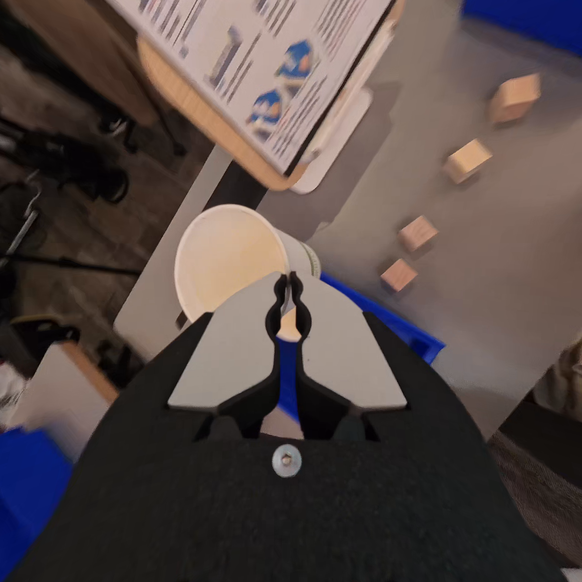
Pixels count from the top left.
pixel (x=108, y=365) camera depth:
1566 mm.
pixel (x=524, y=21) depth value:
385 mm.
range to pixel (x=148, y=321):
596 mm.
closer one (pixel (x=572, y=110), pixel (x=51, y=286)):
Pixel (x=572, y=110).
